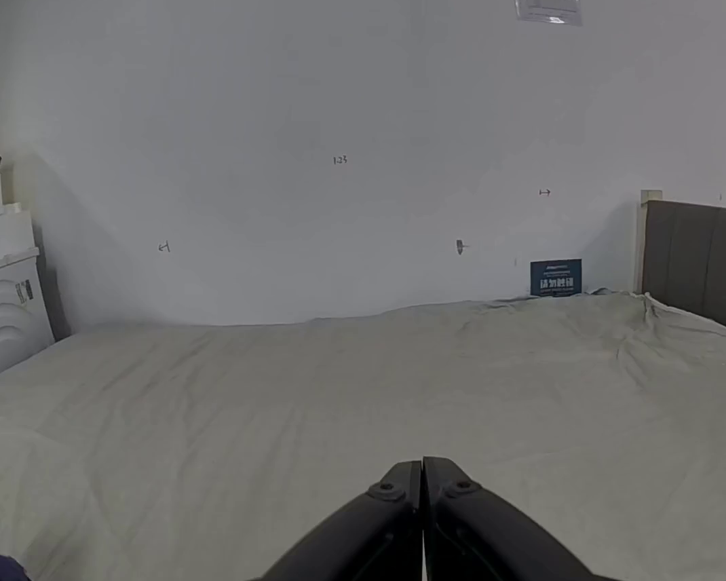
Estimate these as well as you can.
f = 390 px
1. Give me the range from the camera to the spot at pixel (404, 260).
The camera is 114.6 centimetres from the spot at pixel (404, 260).
2. How far into the scene is the spot at pixel (254, 379), counting from the camera?
Approximately 78.3 centimetres.
3. Which is nearest the camera out of the spot at pixel (713, 437) and the spot at pixel (225, 118)?
The spot at pixel (713, 437) is nearer.
4. Distance of the spot at pixel (551, 482) from the lens?
39.1 centimetres or so.
5. Need depth of the spot at pixel (680, 89) from the camera.
About 88.3 centimetres.
